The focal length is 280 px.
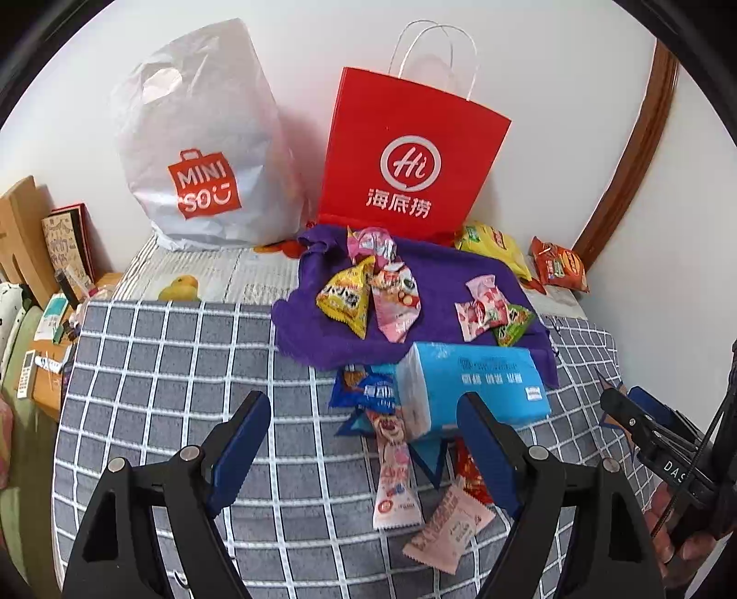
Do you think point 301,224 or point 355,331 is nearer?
point 355,331

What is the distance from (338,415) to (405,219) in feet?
0.974

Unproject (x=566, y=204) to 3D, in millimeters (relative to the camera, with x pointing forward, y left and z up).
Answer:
(519, -494, 282)

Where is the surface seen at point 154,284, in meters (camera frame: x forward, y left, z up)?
(0.301, 0.281, 0.048)

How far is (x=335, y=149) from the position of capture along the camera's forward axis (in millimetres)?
319

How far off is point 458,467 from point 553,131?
24.57 inches

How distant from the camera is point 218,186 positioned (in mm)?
290

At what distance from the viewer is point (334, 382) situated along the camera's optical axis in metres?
0.278

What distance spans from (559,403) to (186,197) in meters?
0.583

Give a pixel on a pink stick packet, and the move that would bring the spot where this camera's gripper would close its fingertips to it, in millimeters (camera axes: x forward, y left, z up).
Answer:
[395,479], offset (76, -27, -97)

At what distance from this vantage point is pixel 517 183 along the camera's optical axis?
0.482 metres

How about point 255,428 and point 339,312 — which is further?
point 339,312

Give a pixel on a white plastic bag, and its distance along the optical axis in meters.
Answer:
(202, 152), 0.244 meters

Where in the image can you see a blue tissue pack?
[474, 387]

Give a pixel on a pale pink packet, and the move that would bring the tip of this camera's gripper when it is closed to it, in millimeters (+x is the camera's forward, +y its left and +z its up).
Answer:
[449,529], offset (53, -73, -142)

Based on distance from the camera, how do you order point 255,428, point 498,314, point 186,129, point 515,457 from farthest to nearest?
point 498,314 > point 186,129 > point 255,428 > point 515,457

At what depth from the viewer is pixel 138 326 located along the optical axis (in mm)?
245

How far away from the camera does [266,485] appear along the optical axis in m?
0.199

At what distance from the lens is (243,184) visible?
294mm

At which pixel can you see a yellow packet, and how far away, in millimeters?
(348, 297), 304 millimeters

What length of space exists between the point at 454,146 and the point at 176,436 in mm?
463

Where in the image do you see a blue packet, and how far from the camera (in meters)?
(368, 390), 0.258 meters

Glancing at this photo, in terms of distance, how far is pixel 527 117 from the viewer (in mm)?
369
